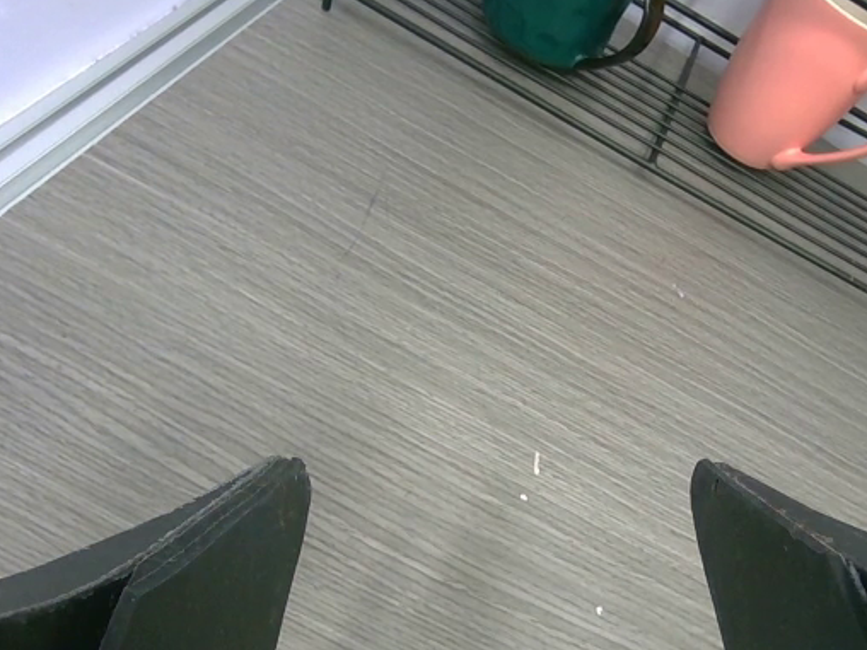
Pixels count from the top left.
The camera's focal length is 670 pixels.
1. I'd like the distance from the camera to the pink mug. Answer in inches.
13.8
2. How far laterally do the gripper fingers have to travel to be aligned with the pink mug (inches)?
right 6.4
